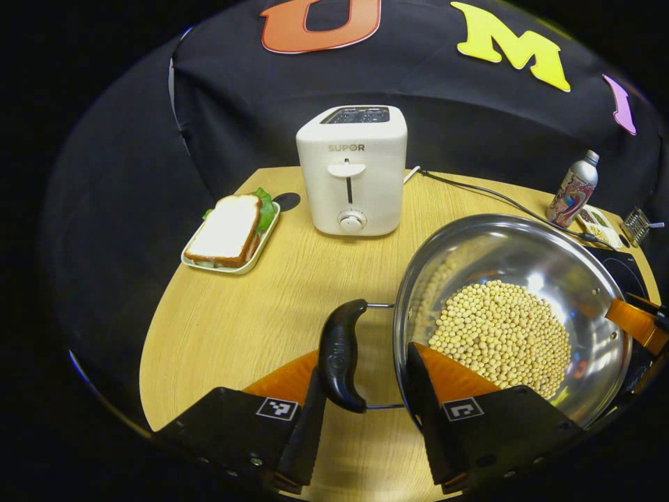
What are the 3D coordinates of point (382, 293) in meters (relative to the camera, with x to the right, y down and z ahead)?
(0.053, 0.055, 0.243)

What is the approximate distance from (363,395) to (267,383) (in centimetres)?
12.3

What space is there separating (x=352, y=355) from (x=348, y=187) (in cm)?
19.2

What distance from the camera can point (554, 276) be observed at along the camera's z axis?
0.517ft

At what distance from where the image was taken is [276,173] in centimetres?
47.1

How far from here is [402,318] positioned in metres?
0.12

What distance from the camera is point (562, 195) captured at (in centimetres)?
23.3

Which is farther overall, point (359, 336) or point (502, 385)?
point (359, 336)

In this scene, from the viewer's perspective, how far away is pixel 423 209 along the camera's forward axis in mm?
336

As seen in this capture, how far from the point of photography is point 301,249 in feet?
0.99

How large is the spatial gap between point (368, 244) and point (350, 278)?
6.5 cm

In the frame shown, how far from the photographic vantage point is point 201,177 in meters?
0.54

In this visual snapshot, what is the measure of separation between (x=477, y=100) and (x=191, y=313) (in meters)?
0.72

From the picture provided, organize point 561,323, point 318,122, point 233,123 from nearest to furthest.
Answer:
1. point 561,323
2. point 318,122
3. point 233,123

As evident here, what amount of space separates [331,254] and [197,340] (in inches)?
8.70

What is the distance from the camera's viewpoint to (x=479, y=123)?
0.37m

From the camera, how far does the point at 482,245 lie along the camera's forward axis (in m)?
0.18

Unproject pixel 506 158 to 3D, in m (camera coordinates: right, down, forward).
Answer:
(0.441, -0.291, 0.415)

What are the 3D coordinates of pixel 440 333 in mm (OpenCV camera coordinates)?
(93, 86, 172)

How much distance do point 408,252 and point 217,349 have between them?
11.03 inches

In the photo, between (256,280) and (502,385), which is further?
(256,280)

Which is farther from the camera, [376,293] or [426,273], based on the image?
[376,293]

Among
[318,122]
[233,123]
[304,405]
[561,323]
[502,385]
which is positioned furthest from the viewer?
[233,123]
